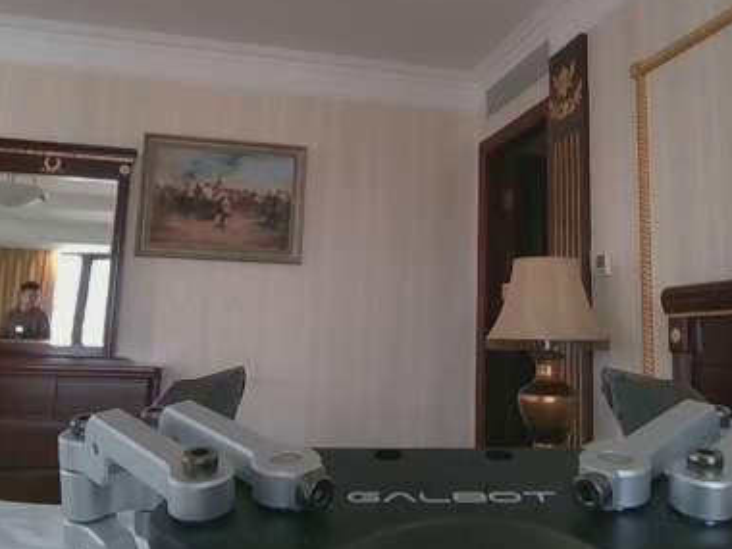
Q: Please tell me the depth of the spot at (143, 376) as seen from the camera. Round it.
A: 3.1 m
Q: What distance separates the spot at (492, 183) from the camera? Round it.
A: 3.9 m
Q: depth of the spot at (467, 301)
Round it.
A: 4.0 m
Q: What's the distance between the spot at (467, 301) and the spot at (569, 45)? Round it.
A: 1.5 m
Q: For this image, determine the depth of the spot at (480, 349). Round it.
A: 3.9 m
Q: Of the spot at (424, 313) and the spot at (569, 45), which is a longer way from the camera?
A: the spot at (424, 313)
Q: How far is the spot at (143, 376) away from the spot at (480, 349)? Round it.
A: 1.7 m
